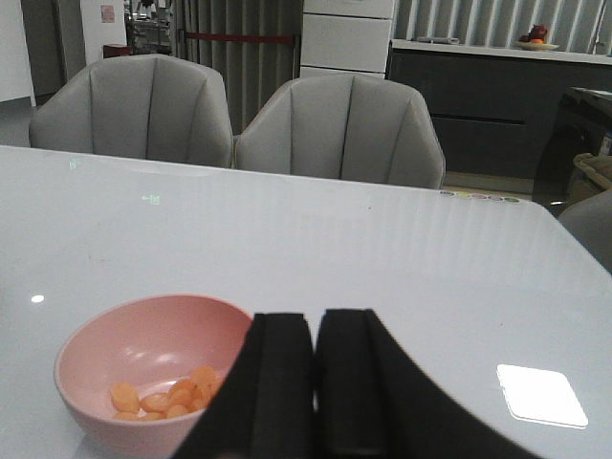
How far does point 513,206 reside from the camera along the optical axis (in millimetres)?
832

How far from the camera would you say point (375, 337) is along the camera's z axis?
10.0cm

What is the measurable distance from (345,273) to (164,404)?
0.911ft

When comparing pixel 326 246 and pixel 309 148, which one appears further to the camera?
pixel 309 148

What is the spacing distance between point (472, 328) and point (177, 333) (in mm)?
290

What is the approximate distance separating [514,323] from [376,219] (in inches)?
11.13

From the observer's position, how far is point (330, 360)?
9.5 cm

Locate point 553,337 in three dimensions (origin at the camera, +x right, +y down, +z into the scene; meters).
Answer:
(0.250, 0.118, 0.476)

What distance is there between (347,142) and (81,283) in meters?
0.80

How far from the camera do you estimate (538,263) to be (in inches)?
24.84

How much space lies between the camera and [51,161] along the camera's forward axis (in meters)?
0.89

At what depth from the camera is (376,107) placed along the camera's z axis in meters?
1.15

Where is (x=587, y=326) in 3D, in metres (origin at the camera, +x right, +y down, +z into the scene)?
(0.299, 0.113, 0.499)

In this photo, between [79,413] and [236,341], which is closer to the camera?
[79,413]

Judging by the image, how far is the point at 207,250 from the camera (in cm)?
59.6

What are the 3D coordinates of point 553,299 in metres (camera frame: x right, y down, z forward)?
(0.287, 0.093, 0.545)

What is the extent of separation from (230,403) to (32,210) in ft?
2.30

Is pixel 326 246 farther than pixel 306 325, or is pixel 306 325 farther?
pixel 326 246

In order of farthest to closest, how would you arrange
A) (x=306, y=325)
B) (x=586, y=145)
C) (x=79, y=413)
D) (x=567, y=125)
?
(x=567, y=125), (x=586, y=145), (x=79, y=413), (x=306, y=325)

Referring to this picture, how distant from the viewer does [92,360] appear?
13.36 inches

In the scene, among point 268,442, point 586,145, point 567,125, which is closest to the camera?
point 268,442

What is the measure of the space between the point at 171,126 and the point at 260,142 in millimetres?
250

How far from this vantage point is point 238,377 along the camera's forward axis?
3.41 inches
